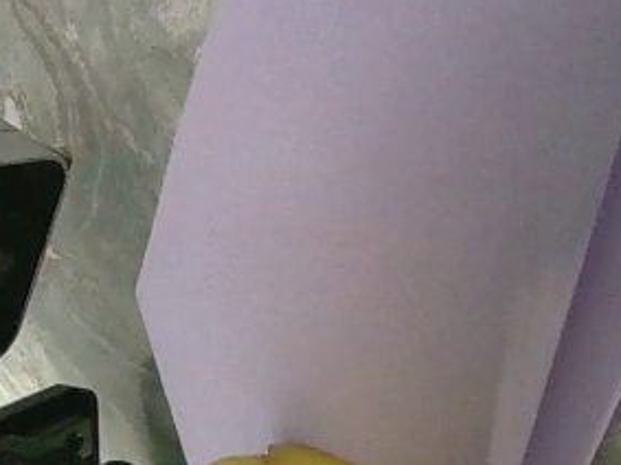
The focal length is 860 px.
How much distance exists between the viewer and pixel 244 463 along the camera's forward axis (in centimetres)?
8.8

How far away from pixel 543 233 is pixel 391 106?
2.4 cm

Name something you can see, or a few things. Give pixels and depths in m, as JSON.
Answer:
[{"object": "folded layers", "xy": [499, 16], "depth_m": 0.089}]

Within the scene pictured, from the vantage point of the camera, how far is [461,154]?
97 mm

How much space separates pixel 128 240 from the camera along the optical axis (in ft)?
0.591

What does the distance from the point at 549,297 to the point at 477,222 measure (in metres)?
0.011

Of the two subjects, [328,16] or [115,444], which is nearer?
[328,16]

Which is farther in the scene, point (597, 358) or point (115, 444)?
point (115, 444)

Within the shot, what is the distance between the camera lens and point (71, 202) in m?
0.205

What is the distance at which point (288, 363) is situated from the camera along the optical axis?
0.120 m

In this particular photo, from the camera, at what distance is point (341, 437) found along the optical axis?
110 millimetres

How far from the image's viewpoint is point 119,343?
0.195 m

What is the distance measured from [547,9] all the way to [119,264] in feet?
0.409

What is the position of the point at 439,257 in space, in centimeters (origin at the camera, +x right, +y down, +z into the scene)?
(1.5, 0.3, 10.1)

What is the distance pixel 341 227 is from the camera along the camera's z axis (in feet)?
0.368

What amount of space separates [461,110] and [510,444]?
3.8cm

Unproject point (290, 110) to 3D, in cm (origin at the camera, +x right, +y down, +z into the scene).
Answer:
(-0.3, -1.7, 11.7)
